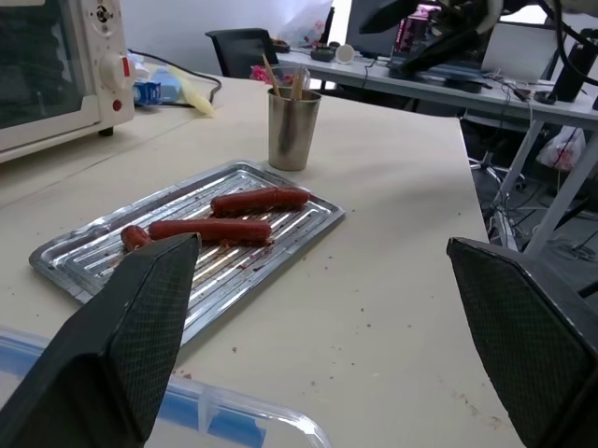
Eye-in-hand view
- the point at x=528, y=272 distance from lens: 7.2 centimeters
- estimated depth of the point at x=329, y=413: 17.3 centimeters
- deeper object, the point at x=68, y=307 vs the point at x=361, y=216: the point at x=361, y=216
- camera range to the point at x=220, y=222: 28.6 centimeters
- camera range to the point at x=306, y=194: 35.2 centimeters
